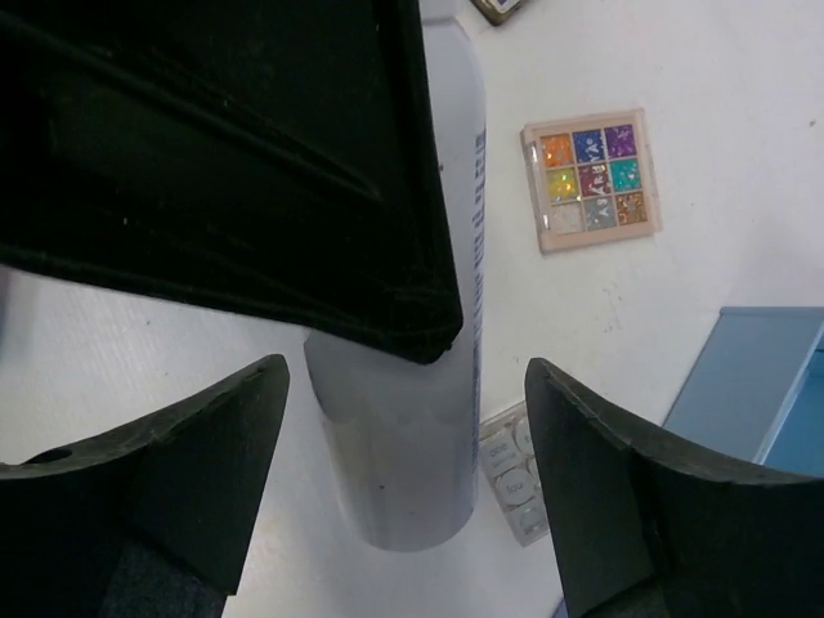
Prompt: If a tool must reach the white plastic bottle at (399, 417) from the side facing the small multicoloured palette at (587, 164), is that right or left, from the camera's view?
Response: right

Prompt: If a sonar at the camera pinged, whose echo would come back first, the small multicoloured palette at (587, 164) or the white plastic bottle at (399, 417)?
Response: the white plastic bottle

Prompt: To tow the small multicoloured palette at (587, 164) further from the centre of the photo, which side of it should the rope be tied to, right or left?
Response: right

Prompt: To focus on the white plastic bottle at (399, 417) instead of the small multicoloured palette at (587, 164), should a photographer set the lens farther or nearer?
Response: nearer

